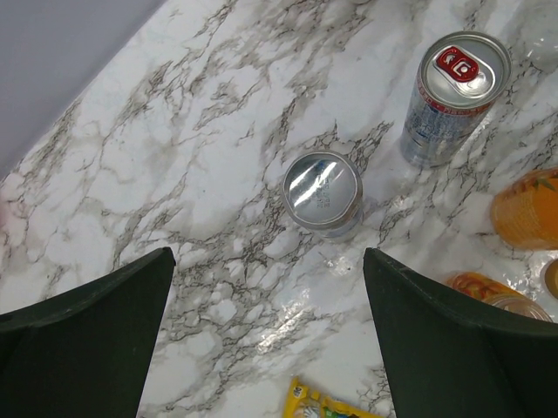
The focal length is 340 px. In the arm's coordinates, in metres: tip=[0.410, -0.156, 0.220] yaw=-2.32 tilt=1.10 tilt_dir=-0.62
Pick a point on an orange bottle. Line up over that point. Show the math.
Orange bottle: at (524, 211)
Spot straight below the gripper: (324, 273)
Error right in the picture: about 0.156 m
Error up in the picture: about 0.040 m
Picture right, in the arm's axes = (cos(yaw), sin(yaw)) = (cos(-2.32), sin(-2.32)) = (-0.681, -0.732)
Picture up, in the arm's axes = (-sin(yaw), cos(yaw)) = (0.732, -0.681)
Move = error right * picture right + error up * picture up = 0.156 * (-0.681, -0.732) + 0.040 * (0.732, -0.681) = (-0.077, -0.141) m
Goal = tip + move = (0.410, -0.156) + (-0.077, -0.141) = (0.333, -0.297) m
Distance to move = sqrt((-0.077)^2 + (-0.141)^2) = 0.161 m
Lined up to begin with (within 0.02 m)? 0.161 >= 0.02, so no
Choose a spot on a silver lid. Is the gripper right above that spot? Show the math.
Silver lid: at (323, 185)
Spot straight below the gripper: (324, 273)
Error right in the picture: about 0.018 m
Error up in the picture: about 0.048 m
Picture right, in the arm's axes = (cos(yaw), sin(yaw)) = (cos(-2.32), sin(-2.32)) = (-0.681, -0.732)
Picture up, in the arm's axes = (-sin(yaw), cos(yaw)) = (0.732, -0.681)
Move = error right * picture right + error up * picture up = 0.018 * (-0.681, -0.732) + 0.048 * (0.732, -0.681) = (0.023, -0.046) m
Goal = tip + move = (0.410, -0.156) + (0.023, -0.046) = (0.433, -0.202) m
Distance to move = sqrt(0.023^2 + (-0.046)^2) = 0.051 m
Lined up (within 0.02 m)? 0.051 >= 0.02, so no
